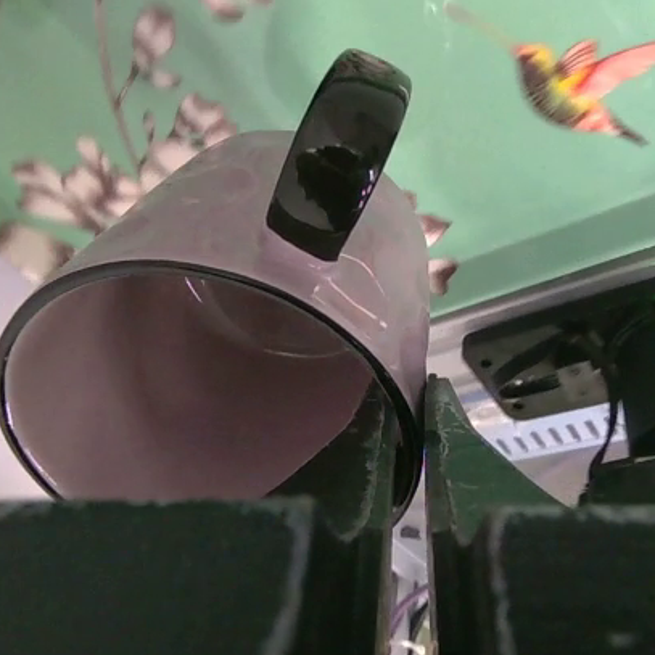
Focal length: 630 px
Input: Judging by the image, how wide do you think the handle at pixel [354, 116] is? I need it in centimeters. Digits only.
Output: 1.5
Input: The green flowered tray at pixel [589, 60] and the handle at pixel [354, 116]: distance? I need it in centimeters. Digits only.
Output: 12.9
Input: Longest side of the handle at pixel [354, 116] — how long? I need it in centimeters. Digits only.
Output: 3.6
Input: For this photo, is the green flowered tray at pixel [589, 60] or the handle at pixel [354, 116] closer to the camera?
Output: handle
